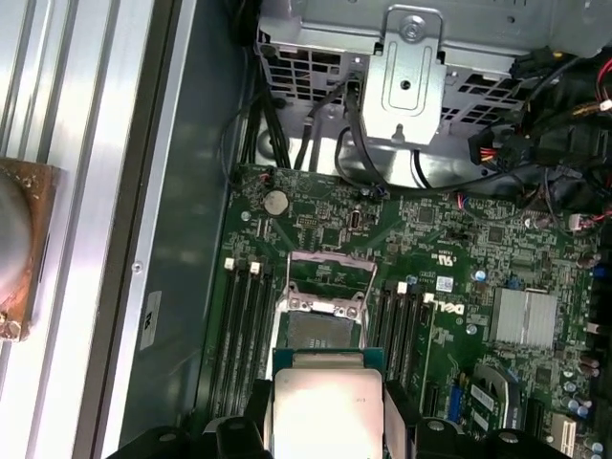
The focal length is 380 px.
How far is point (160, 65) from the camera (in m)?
0.168
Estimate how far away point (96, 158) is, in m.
0.343
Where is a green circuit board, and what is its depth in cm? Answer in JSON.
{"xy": [426, 246], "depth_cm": 30.8}
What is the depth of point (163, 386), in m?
0.237
